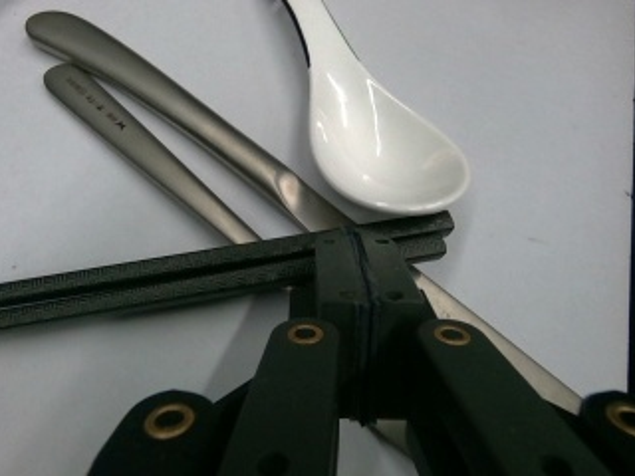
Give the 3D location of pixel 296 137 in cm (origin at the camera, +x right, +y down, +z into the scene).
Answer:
(-0.7, -3.3, 14.2)

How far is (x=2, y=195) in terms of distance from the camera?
0.392 feet

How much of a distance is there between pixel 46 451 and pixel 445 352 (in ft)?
0.291

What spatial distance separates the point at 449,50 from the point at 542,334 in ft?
0.379

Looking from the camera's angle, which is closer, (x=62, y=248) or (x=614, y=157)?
(x=62, y=248)

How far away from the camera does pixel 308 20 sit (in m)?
0.150

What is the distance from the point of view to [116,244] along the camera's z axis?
11.7 centimetres

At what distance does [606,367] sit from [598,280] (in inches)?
1.05

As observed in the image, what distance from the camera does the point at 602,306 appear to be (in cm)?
12.7

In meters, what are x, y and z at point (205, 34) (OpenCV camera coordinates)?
(-0.042, -0.077, 0.160)

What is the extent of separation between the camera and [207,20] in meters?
0.164

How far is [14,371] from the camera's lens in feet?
0.325

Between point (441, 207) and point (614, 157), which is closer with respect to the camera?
point (441, 207)

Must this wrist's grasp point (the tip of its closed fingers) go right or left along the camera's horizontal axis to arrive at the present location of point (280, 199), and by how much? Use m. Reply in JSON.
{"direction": "left", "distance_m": 0.020}

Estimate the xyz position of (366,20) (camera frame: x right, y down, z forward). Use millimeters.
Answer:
(20, -89, 176)

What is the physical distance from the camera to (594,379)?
0.380ft

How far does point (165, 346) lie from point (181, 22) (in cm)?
12.3

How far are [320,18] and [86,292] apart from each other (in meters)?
0.117

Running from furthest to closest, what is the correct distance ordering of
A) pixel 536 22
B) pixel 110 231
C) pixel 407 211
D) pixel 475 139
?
pixel 536 22
pixel 475 139
pixel 110 231
pixel 407 211

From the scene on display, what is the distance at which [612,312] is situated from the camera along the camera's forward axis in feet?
0.414

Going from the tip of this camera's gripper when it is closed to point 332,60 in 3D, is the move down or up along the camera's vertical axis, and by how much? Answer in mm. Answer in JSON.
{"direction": "up", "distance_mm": 66}

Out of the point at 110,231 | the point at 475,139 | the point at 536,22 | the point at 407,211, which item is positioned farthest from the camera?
the point at 536,22

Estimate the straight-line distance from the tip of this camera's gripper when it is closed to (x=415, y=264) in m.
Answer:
0.021

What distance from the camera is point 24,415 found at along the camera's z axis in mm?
95

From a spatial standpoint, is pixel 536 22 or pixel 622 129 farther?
pixel 536 22

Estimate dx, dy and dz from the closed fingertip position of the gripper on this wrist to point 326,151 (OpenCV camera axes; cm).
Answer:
(-0.7, -3.1, 1.2)
